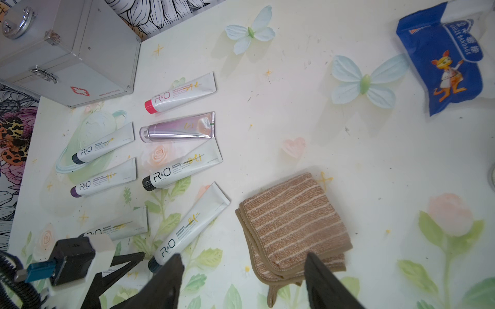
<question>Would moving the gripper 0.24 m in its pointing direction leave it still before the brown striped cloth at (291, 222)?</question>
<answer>No.</answer>
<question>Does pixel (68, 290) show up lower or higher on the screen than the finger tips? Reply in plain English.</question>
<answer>Pixel (68, 290) is lower in the image.</answer>
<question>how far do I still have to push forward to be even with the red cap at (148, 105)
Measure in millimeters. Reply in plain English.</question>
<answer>Projected onto the approach axis, the distance from the fingertips to the red cap at (148, 105) comes to 335 mm.</answer>
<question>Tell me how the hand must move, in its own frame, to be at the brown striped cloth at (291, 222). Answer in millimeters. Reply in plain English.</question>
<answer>The fingertips will meet the brown striped cloth at (291, 222) after a gripper-frame move of 67 mm to the right, 100 mm down and 123 mm forward.</answer>
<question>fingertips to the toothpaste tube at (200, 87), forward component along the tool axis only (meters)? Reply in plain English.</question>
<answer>The fingertips would come level with the toothpaste tube at (200, 87) after a forward move of 0.332 m.</answer>
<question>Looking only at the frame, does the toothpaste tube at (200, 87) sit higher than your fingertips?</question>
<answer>Yes.</answer>
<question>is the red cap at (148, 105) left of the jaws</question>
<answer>Yes.</answer>
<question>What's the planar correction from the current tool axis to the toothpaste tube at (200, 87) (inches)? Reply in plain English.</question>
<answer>Aligning the claw with the toothpaste tube at (200, 87) in the gripper's own frame takes 3.8 in to the left and 1.9 in up.</answer>
